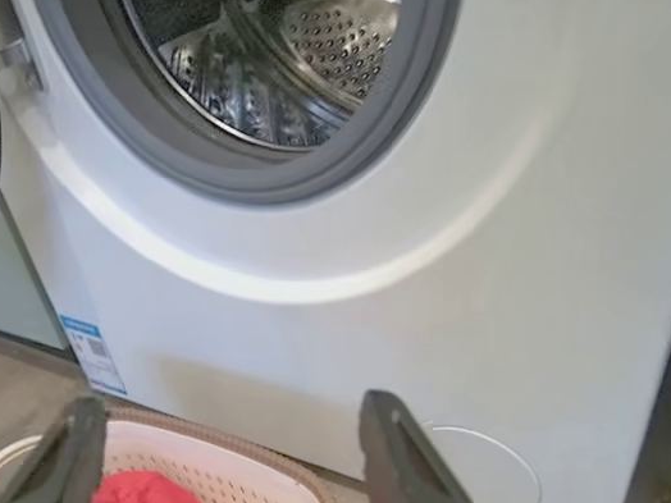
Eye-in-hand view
(1) What's the 3D distance the spot at [433, 303] to the spot at [552, 365]?
a: 2.3 cm b: 8.4 cm c: 4.4 cm
Solution: b: 8.4 cm
(2) What's the 3D distance the spot at [343, 350] to the spot at [204, 216]?
a: 50.6 cm b: 89.7 cm c: 28.5 cm d: 16.1 cm
Solution: d: 16.1 cm
(3) What's the 3D distance the spot at [432, 3] to the spot at [197, 246]?
a: 9.4 cm b: 28.0 cm c: 16.2 cm d: 48.4 cm
Solution: b: 28.0 cm
(4) What's the depth to the spot at [433, 303]?
a: 26.7 cm b: 44.5 cm c: 74.1 cm d: 16.1 cm
Solution: b: 44.5 cm
(5) the depth at the spot at [204, 216]?
a: 33.4 cm b: 52.5 cm
Solution: b: 52.5 cm
